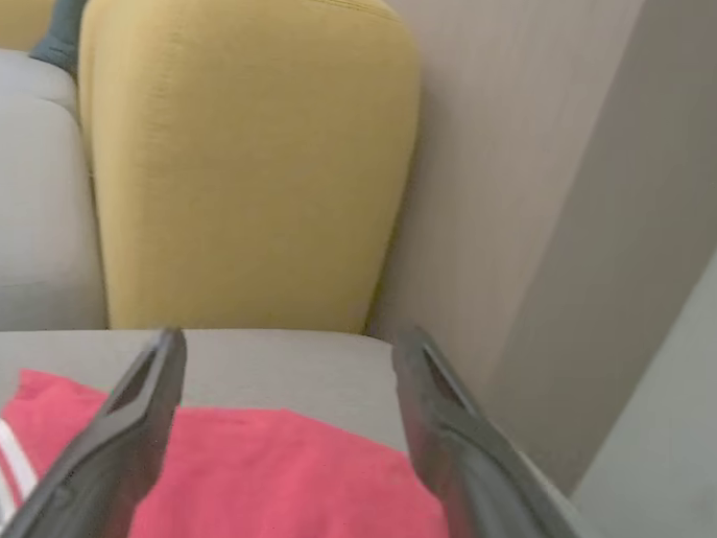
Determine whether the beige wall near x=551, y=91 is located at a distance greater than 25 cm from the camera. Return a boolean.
True
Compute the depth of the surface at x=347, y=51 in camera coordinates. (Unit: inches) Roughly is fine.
19
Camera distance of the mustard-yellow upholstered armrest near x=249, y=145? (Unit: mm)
477
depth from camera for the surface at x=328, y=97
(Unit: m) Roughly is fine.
0.49
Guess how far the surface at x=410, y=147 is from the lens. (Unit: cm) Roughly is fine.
56
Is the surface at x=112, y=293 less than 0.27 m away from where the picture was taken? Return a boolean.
False
